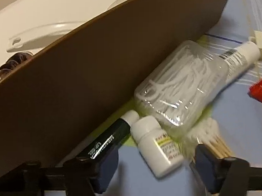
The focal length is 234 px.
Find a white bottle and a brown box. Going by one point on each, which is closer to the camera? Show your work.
White bottle: pixel (157, 149), depth: about 18.1 cm
Brown box: pixel (87, 68), depth: about 13.5 cm
Depths: 13.5 < 18.1
Closer to the camera: brown box
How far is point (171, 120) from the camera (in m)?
0.20
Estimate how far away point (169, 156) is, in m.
0.18
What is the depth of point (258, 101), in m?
0.25
